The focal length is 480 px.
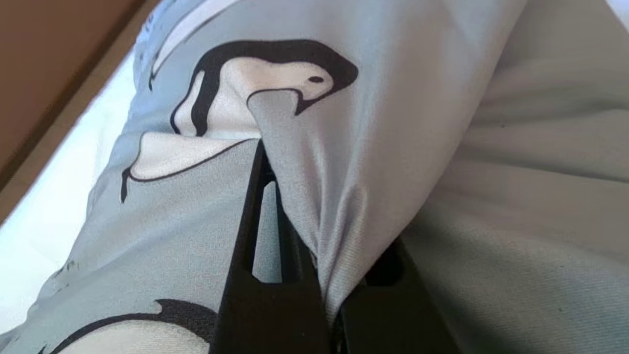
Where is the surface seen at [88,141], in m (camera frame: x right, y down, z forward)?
(-0.296, -0.046, 0.603)

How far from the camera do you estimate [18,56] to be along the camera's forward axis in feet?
4.240

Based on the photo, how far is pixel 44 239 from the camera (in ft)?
1.760

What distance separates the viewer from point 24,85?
4.375 ft

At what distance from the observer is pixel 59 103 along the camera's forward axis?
1.459 metres

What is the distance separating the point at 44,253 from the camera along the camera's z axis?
526 mm

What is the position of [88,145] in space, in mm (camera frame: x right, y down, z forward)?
(-295, -41, 599)

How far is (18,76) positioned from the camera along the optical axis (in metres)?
1.311

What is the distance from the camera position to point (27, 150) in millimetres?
1403

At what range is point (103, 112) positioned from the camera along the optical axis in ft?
2.059

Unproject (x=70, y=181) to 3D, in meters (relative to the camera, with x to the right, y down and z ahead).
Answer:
(-0.306, 0.006, 0.574)

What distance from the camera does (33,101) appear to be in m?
1.379
